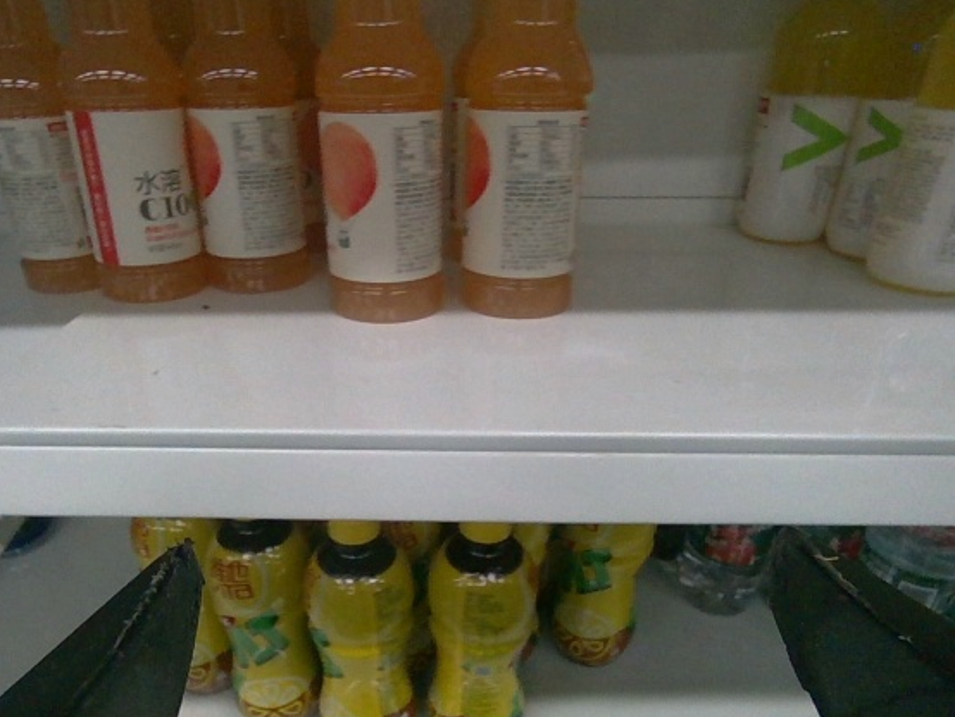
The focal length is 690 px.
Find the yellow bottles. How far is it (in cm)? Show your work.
Position in the image: (362, 652)
Endpoints: (315, 642), (411, 641)
Size in pixels = √((411 − 315)² + (642 − 641)²) = 96 px
Physical size ≈ 6.0 cm
Depth = focal length × physical size ÷ size in pixels = 690 × 6.0 ÷ 96 = 43.1 cm
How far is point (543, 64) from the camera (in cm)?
32.7
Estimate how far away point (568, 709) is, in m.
0.509
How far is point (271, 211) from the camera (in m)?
0.399
